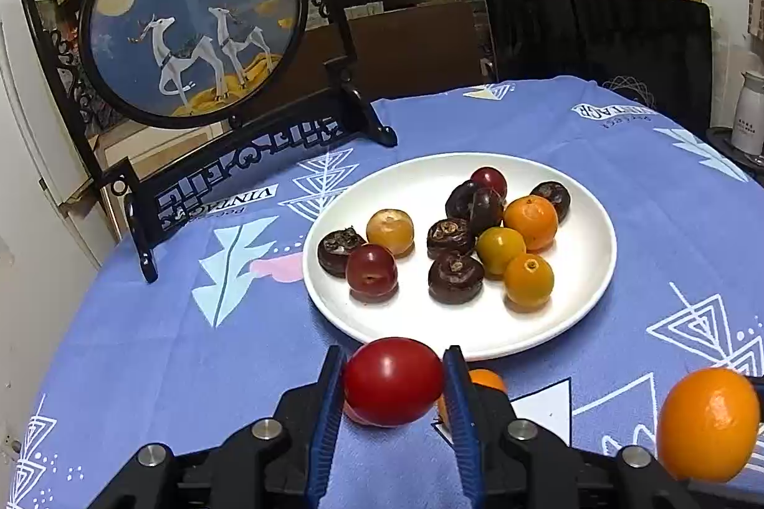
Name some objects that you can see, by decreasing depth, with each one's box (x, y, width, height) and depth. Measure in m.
dark brown dried fruit: [445, 180, 36, 41], 0.328 m
dark brown dried fruit: [531, 181, 40, 42], 0.317 m
dark brown dried fruit: [426, 218, 49, 41], 0.304 m
dark brown dried fruit: [317, 227, 48, 51], 0.304 m
dark brown dried fruit: [468, 187, 36, 49], 0.290 m
white plate: [303, 153, 314, 208], 0.281 m
dark brown dried fruit: [427, 252, 57, 52], 0.270 m

